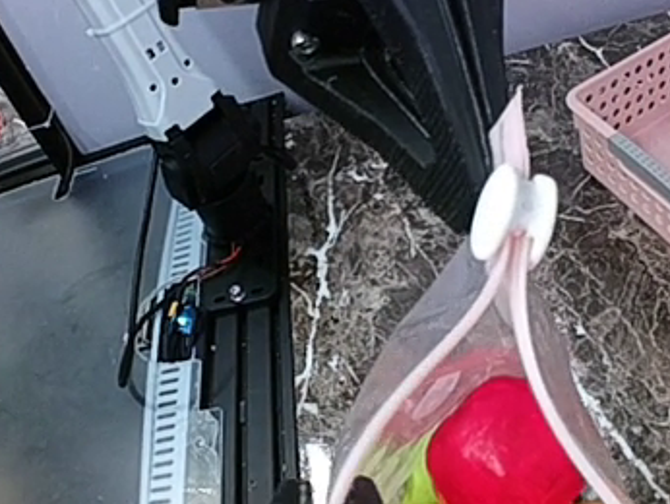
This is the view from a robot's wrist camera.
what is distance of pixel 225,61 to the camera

About 73.7 centimetres

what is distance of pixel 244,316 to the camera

About 57.1 centimetres

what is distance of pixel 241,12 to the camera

About 69.3 centimetres

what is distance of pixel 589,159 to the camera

About 53.7 centimetres

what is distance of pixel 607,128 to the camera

About 46.9 centimetres

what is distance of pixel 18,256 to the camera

About 72.1 centimetres

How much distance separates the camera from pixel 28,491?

About 50.3 centimetres

